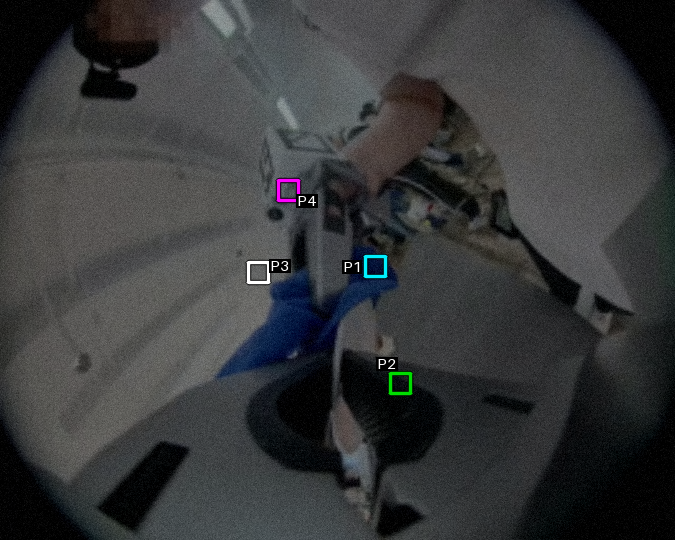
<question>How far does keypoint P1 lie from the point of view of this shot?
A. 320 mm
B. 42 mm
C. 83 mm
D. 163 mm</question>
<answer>D.</answer>
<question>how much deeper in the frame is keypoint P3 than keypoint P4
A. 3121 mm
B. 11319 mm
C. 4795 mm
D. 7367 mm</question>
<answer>C.</answer>
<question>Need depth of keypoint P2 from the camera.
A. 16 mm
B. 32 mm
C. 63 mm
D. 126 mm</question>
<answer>C.</answer>
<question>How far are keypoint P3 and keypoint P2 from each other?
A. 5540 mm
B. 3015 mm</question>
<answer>A.</answer>
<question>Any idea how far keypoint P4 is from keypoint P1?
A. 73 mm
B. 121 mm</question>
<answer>B.</answer>
